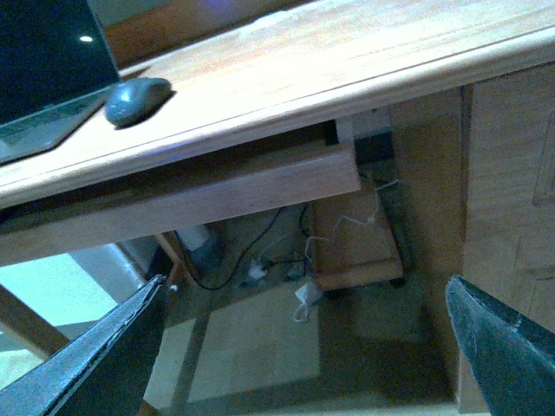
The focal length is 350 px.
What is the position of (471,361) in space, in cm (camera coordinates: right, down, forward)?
(5.1, 4.0, 9.1)

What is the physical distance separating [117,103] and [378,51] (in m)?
0.287

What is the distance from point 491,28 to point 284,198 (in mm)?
237

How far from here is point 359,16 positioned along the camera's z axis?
483 millimetres

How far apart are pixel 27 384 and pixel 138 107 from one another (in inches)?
14.93

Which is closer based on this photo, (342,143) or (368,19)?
(342,143)

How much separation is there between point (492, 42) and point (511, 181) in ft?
0.464

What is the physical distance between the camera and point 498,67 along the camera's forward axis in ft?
0.881

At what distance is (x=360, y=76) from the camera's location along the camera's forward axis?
301 mm

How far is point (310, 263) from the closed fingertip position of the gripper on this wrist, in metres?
1.198

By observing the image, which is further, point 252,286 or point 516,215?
point 252,286

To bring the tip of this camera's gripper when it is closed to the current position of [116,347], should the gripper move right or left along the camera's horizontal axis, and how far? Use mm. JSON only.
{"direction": "left", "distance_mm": 42}

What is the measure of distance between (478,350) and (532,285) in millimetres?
457

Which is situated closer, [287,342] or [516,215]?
[516,215]

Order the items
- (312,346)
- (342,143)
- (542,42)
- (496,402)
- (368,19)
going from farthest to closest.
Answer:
1. (312,346)
2. (368,19)
3. (342,143)
4. (542,42)
5. (496,402)

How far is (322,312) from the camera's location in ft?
3.578

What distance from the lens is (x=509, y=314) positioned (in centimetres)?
8.1

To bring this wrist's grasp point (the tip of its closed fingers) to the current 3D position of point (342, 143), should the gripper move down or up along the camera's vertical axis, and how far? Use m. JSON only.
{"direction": "up", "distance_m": 0.090}

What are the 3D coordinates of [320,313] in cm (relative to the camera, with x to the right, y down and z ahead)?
(13.5, 32.0, 109.1)

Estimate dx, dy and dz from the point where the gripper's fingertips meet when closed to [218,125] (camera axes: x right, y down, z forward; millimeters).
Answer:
(-62, -103, 220)

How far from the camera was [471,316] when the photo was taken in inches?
3.52

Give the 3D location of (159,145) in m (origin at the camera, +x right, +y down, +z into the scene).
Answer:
(-0.113, -0.064, 0.330)

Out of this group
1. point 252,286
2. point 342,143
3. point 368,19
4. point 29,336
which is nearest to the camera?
point 342,143

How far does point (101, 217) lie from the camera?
0.387 metres

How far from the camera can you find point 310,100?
302mm

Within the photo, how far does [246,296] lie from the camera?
1.276 meters

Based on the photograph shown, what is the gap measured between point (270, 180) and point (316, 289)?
34.64 inches
